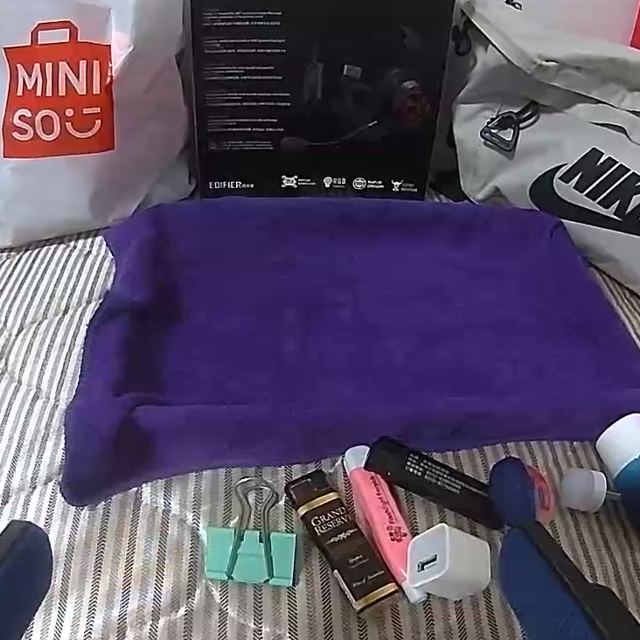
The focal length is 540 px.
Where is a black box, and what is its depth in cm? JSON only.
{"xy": [321, 46], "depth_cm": 36.8}
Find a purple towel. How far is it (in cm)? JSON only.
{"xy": [253, 330], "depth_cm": 34.6}
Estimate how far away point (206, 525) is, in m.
0.260
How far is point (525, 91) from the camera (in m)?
0.374
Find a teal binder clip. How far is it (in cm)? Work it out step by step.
Location: (258, 556)
Opposite edges: (205, 528), (294, 532)
Size in the image = sqrt((294 - 205)**2 + (532 - 528)**2) = 89 px
Physical size ~ 4.1 cm
Depth = focal length * physical size / size in the image = 540 * 4.1 / 89 = 24.9 cm
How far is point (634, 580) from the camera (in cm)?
22.7
